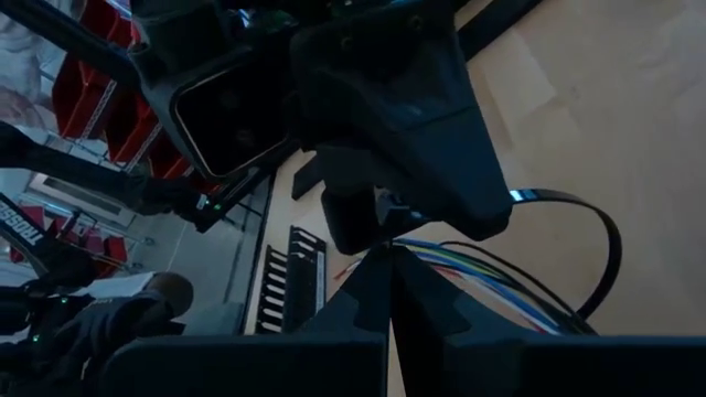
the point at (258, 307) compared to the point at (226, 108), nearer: The point at (226, 108)
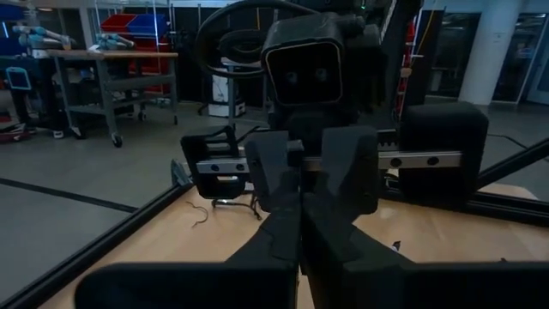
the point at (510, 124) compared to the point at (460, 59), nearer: The point at (510, 124)
